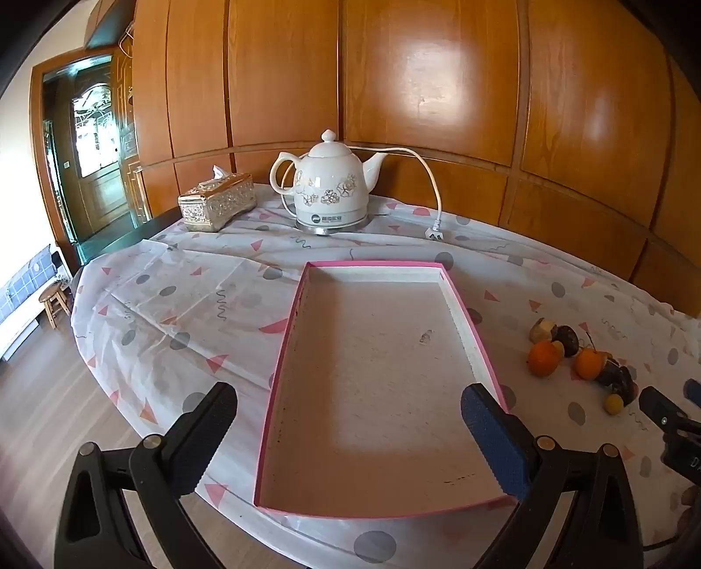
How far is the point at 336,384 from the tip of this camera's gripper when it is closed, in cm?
11.7

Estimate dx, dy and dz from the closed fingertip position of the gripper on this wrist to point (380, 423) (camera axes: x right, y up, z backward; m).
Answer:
(0.027, -0.064, -0.078)

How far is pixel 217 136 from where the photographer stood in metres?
0.657

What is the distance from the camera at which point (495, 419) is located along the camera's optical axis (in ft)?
0.255

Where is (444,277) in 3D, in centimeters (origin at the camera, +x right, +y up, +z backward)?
(12.7, 3.7, -33.9)

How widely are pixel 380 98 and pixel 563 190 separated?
42.7cm

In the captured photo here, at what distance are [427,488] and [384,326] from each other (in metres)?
0.179

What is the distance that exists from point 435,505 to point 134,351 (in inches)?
14.60

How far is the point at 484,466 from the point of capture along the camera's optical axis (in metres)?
0.169

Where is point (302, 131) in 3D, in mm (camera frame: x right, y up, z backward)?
(-115, 433, -563)

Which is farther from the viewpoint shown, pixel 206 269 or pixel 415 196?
pixel 415 196

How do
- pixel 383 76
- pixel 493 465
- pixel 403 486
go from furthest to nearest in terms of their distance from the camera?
pixel 383 76
pixel 403 486
pixel 493 465

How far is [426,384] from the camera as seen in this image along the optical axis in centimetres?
23.8

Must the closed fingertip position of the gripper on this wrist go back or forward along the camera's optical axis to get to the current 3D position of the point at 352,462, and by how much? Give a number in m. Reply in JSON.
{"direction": "forward", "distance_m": 0.052}

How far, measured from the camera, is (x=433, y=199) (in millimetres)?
533

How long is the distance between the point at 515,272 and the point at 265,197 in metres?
0.627

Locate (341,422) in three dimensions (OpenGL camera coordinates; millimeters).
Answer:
(-6, -98, -210)

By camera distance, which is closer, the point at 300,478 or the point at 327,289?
the point at 300,478

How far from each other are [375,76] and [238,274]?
1.607ft

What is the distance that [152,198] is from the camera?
3.338 ft

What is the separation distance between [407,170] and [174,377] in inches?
22.07

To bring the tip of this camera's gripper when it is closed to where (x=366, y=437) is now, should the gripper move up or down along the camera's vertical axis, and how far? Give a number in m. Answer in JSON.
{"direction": "down", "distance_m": 0.072}

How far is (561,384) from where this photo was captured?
23.0 centimetres

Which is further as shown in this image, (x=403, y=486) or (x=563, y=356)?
(x=563, y=356)

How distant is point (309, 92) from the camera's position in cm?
48.8

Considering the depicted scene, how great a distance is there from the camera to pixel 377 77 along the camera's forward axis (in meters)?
0.414

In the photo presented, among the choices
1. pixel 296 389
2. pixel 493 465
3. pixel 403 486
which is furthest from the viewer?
pixel 296 389
